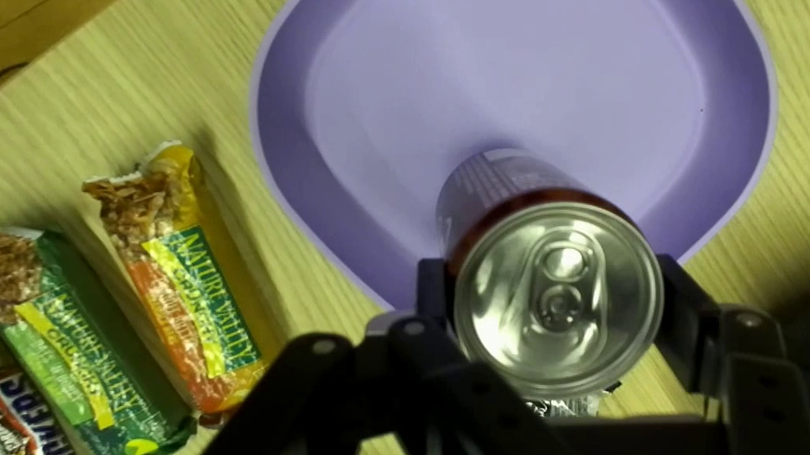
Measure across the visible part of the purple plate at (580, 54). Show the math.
Physical size: about 20.4 cm
Opposite edges: (252, 128), (773, 128)
Apparent size = 773 - 252 = 521 px
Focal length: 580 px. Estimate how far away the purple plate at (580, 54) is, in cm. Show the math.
Distance = focal length * physical size / apparent size = 580 * 20.4 / 521 = 22.7 cm
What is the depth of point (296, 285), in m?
0.272
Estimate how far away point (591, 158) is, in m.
0.257
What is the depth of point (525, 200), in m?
0.151
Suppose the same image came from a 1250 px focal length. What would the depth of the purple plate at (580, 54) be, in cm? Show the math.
Distance = focal length * physical size / apparent size = 1250 * 20.4 / 521 = 48.9 cm
